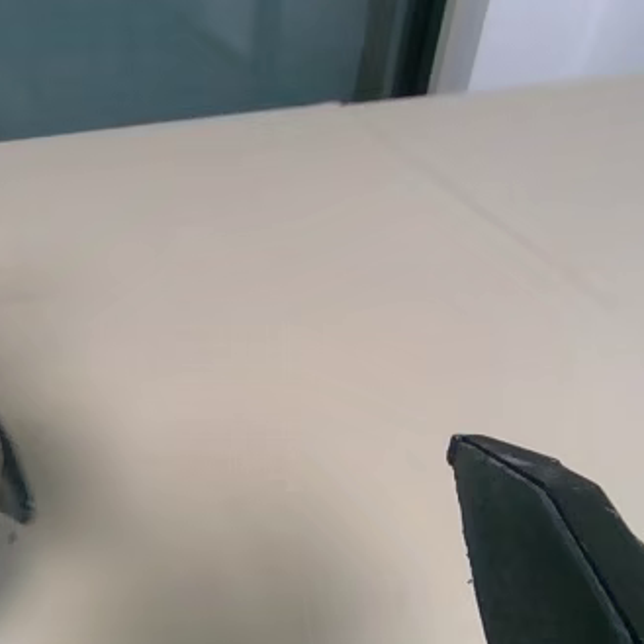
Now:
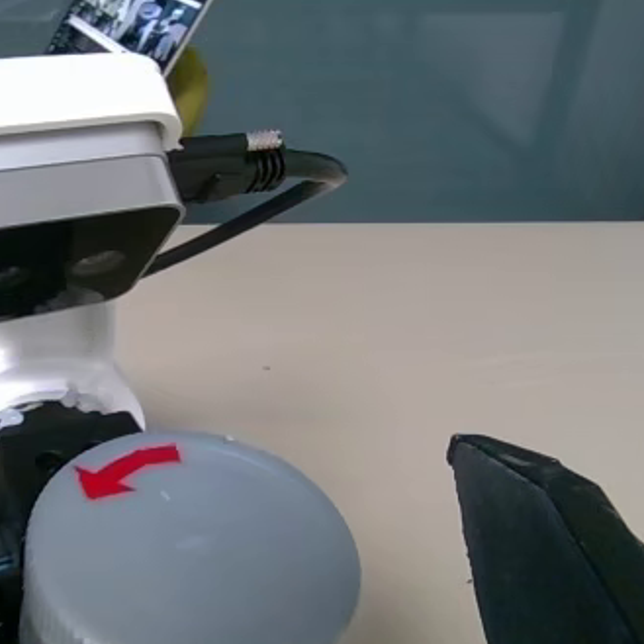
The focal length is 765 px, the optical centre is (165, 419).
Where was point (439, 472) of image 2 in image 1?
[148, 321]
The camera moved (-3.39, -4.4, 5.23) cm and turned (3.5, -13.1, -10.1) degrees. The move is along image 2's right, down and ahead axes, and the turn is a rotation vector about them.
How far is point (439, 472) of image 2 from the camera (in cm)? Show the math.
In image 1: (148, 321)
Lens distortion: small
With the camera's turn undone = (148, 321) rotated by (-3.5, 13.1, 10.1) degrees = (338, 381)
Disparity in x = 338 - 439 = -101 px
Pixels from centre = 338 - 165 = 173 px
Depth = (focal length * move right - pixels from centre * move ahead) / disparity = (765 * (-3.39) - 173 * 5.23) / (-101) = (-2593.35 - 904.79) / (-101) = -3498.14 / (-101) = 34.6 cm
